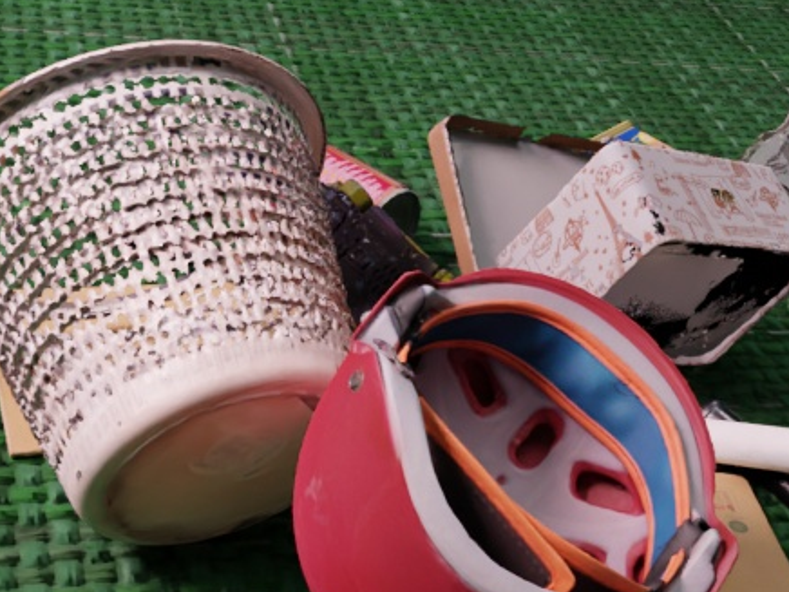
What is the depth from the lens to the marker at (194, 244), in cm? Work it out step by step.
Edges: (85, 250), (304, 250)
Real size across the view ~ 14.1 cm
Apparent size = 304 - 85 = 219 px
Focal length ~ 1660 px
Distance = focal length * real size / apparent size = 1660 * 14.1 / 219 = 106.9 cm
